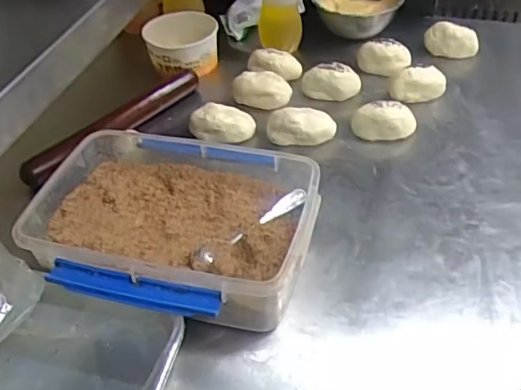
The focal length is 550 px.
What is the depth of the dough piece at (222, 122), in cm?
82.3
